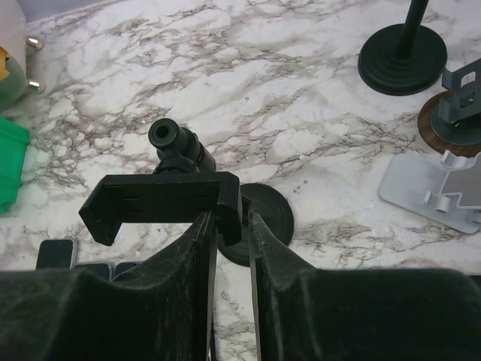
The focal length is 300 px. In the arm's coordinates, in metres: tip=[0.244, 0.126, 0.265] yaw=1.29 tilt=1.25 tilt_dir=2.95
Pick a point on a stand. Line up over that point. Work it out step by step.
Stand: pixel (403, 59)
Spot straight below the gripper: (231, 221)
Offset right in the picture ≈ 0.176 m
Offset up in the picture ≈ 0.264 m
Picture right, in the arm's axes = (cos(yaw), sin(yaw)) = (cos(1.29), sin(1.29)) = (0.277, 0.961)
Picture up, in the arm's axes = (-sin(yaw), cos(yaw)) = (-0.961, 0.277)
Move = offset right × picture right + offset up × picture up = 0.176 × (0.277, 0.961) + 0.264 × (-0.961, 0.277) = (-0.205, 0.242) m
Goal = tip + move = (0.244, 0.126) + (-0.205, 0.242) = (0.039, 0.368) m
Length of the move = √((-0.205)² + 0.242²) = 0.317 m
Lined up to begin with (within 0.02 m)? 0.317 ≥ 0.02, so no
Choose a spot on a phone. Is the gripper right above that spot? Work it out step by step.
Phone: pixel (57, 253)
Spot straight below the gripper: (231, 221)
Offset right in the picture ≈ -0.369 m
Offset up in the picture ≈ 0.030 m (measured in the arm's xy plane; from this camera angle, the point appears below the landing spot)
Picture right, in the arm's axes = (cos(yaw), sin(yaw)) = (cos(1.29), sin(1.29)) = (0.277, 0.961)
Picture up, in the arm's axes = (-sin(yaw), cos(yaw)) = (-0.961, 0.277)
Move = offset right × picture right + offset up × picture up = -0.369 × (0.277, 0.961) + 0.030 × (-0.961, 0.277) = (-0.131, -0.346) m
Goal = tip + move = (0.244, 0.126) + (-0.131, -0.346) = (0.113, -0.220) m
Length of the move = √((-0.131)² + (-0.346)²) = 0.370 m
Lined up (within 0.02 m)? 0.370 ≥ 0.02, so no
